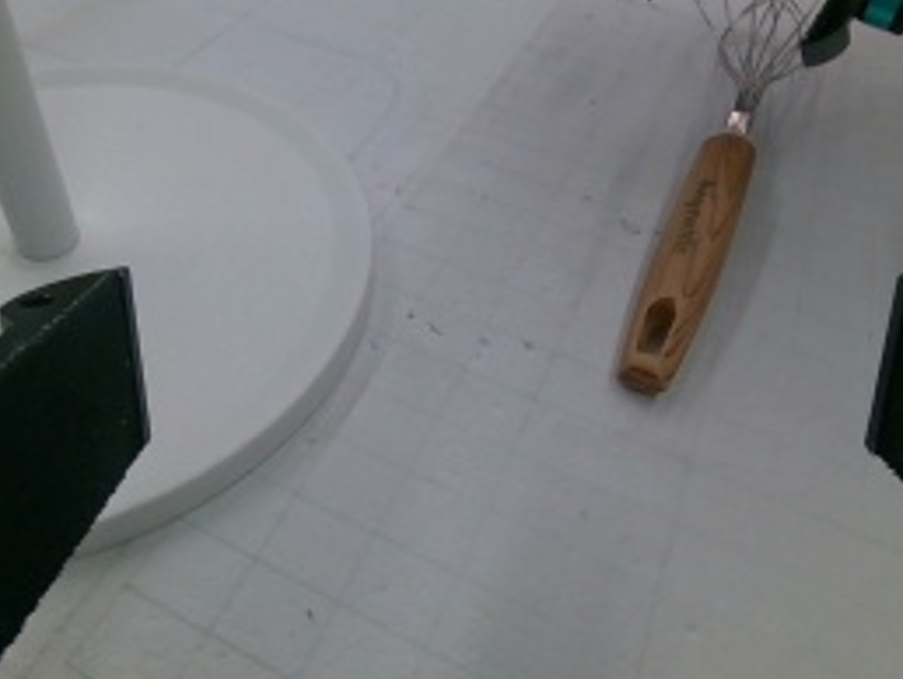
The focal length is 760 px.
- Compute the depth of the wooden handle in camera coordinates. Answer in mm. Answer in a sentence.
- In camera coordinates, the wooden handle has a depth of 255 millimetres.
- For a two-finger grasp, how wide is the wooden handle? Answer in mm. Answer in a sentence.
- From the image, the width of the wooden handle is estimated at 23 millimetres.
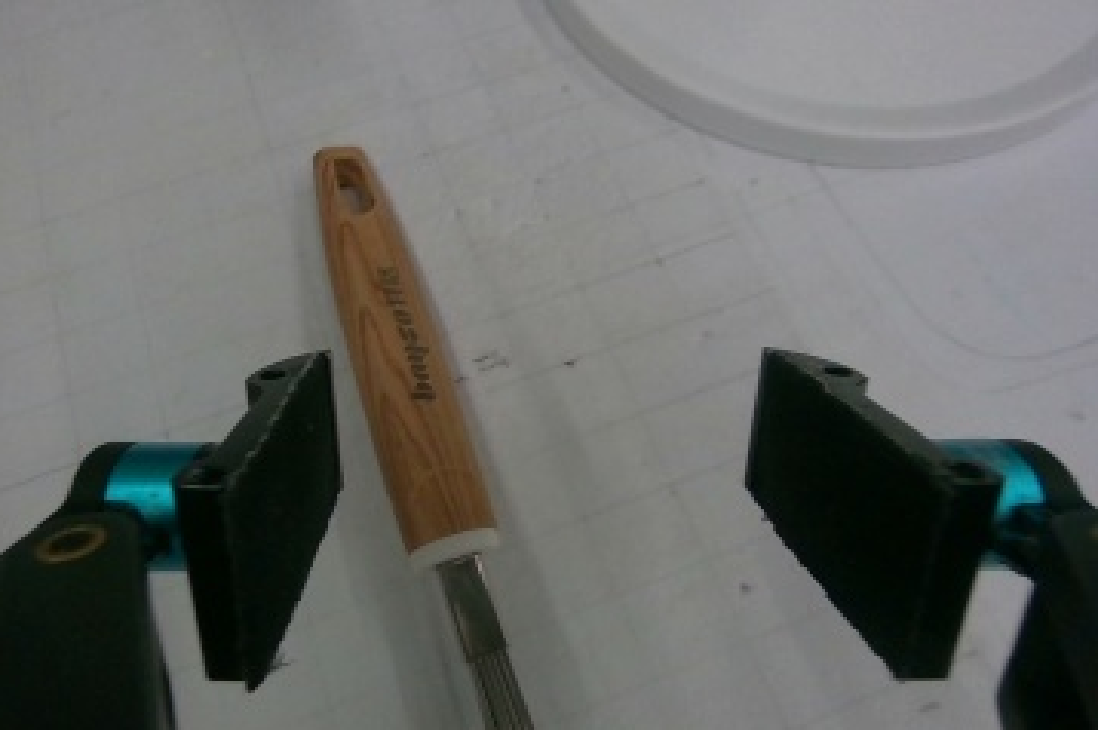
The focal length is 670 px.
- Compute the depth of the wooden handle in camera coordinates. Answer in mm. Answer in a sentence.
- In camera coordinates, the wooden handle has a depth of 159 millimetres.
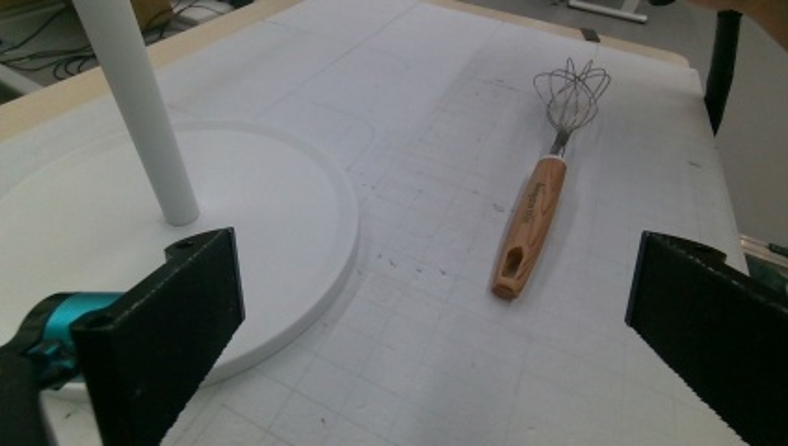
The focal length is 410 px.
- Compute the depth of the wooden handle in camera coordinates. Answer in mm. Answer in a sentence.
- In camera coordinates, the wooden handle has a depth of 248 millimetres.
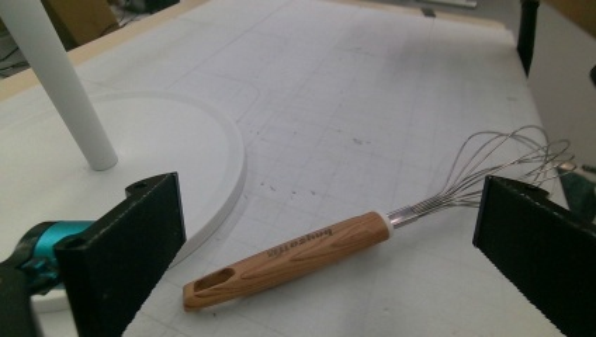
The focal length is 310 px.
- Compute the depth of the whisk in camera coordinates. Answer in mm. Answer in a sentence.
- In camera coordinates, the whisk has a depth of 167 millimetres.
